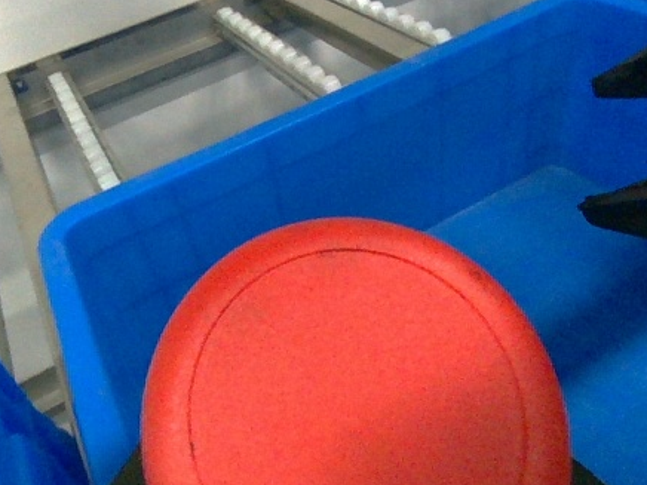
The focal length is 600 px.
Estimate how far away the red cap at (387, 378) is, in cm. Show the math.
True size ≈ 4.7 cm
Opposite edges: (149, 378), (555, 378)
Apparent size = 555 - 149 = 406 px
Depth = focal length × true size / apparent size = 600 × 4.7 / 406 = 6.9 cm
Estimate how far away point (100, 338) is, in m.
0.281
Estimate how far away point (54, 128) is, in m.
0.927
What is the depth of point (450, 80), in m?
0.415
